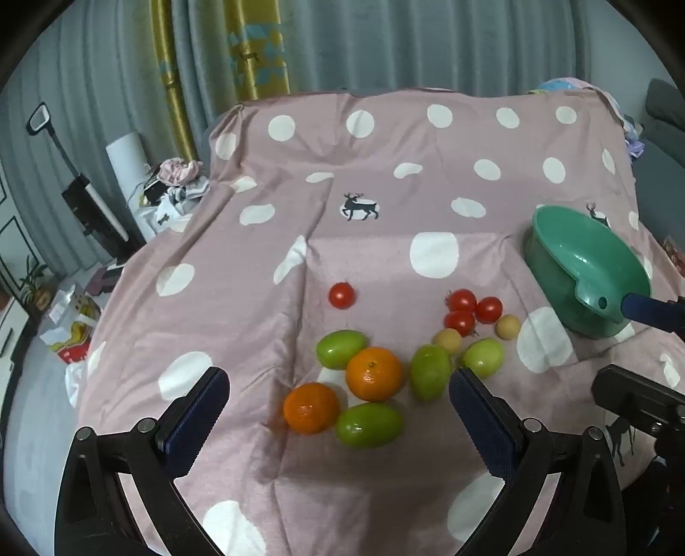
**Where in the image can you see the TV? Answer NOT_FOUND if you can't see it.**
NOT_FOUND

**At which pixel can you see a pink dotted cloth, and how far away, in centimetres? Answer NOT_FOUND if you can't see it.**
385,170, 55.3cm

